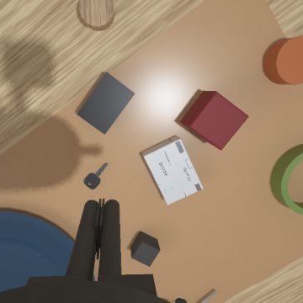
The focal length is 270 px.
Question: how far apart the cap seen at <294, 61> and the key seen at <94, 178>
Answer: About 0.273 m

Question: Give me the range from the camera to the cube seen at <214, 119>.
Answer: About 0.306 m

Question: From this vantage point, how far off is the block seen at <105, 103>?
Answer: About 0.307 m

